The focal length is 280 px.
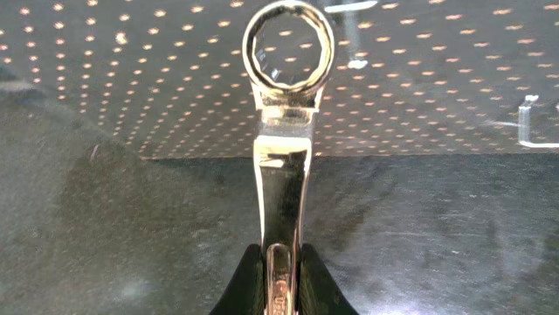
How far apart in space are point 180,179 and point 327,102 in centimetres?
24.3

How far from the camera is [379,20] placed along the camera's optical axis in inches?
6.91

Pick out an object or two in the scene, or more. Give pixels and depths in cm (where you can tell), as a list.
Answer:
- tabletop [453,228]: 31.7 cm
- pegboard [114,87]: 26.1 cm
- wrench [283,175]
- hook [347,9]

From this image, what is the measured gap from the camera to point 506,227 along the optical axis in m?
0.31

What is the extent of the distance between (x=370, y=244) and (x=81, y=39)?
0.34m

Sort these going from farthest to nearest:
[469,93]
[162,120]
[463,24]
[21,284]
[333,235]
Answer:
1. [21,284]
2. [333,235]
3. [162,120]
4. [469,93]
5. [463,24]

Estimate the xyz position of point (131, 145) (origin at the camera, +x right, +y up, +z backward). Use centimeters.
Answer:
(-19.3, 1.7, -38.2)

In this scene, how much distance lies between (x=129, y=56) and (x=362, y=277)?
12.55 inches

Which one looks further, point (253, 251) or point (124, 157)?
point (124, 157)

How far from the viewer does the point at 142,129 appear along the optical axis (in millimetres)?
335

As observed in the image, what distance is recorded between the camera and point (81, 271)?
0.39 metres

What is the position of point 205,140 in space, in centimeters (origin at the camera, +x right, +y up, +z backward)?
(-8.4, 2.2, -35.2)

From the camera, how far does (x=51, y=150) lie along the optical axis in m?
0.46

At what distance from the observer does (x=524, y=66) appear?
0.20m

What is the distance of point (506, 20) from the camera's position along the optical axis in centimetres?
16.9

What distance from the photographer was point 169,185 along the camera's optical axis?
1.318 feet

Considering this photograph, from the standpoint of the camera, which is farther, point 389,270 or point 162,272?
point 162,272

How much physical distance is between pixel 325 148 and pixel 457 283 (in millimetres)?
204
